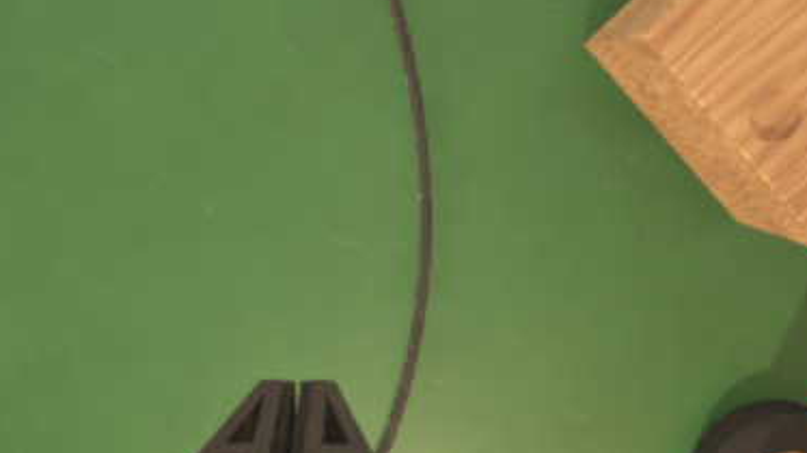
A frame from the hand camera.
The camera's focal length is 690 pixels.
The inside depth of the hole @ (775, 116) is 0.4 cm.
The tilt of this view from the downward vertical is 12 deg.
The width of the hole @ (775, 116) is 2.2 cm.
